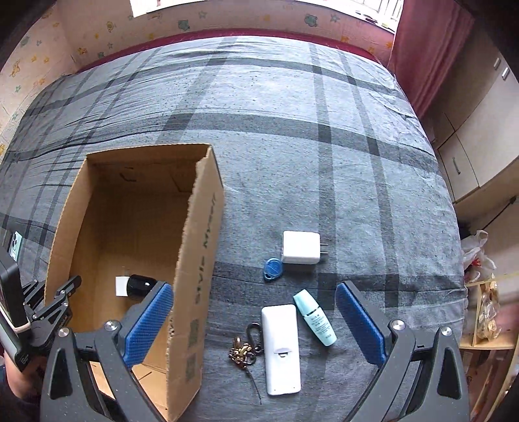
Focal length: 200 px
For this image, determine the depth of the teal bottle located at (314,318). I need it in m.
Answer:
Roughly 0.231m from the viewpoint.
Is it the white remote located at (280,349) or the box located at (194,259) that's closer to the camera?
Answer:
It looks like the box is nearer.
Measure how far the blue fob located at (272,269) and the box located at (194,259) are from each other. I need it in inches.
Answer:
Best guess: 4.8in.
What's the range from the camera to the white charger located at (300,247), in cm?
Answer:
26.3cm, roughly.
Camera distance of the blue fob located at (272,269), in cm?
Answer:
I'd say 27.0cm.
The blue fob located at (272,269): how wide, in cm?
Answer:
2.7cm, roughly.
